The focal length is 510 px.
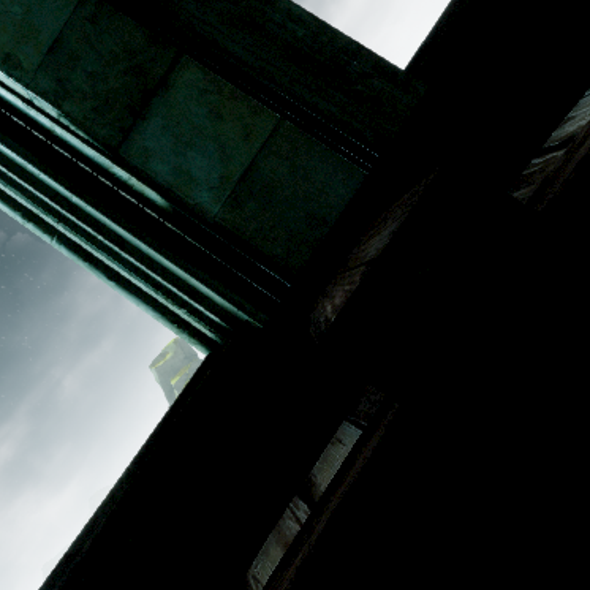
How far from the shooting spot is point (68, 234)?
2079mm

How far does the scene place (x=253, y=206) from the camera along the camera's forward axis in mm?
1661

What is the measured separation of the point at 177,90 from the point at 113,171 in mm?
387

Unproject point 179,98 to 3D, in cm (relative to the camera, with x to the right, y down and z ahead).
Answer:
(-40, -66, 165)

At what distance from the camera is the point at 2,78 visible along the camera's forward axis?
5.54ft

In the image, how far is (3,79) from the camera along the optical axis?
5.55 feet

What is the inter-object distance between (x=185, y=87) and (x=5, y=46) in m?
0.66

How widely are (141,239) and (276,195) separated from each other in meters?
0.66

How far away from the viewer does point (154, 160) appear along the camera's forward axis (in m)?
1.65

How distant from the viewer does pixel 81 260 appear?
6.87 ft

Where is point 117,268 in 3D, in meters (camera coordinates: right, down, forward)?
(-0.77, -0.12, 2.07)

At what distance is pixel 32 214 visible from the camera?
2.09m

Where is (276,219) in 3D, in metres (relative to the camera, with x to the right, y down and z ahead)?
(-0.08, -0.25, 1.66)

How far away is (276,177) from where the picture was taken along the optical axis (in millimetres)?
1661

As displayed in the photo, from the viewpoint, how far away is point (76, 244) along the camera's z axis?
2091 millimetres

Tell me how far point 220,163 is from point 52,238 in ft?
3.07
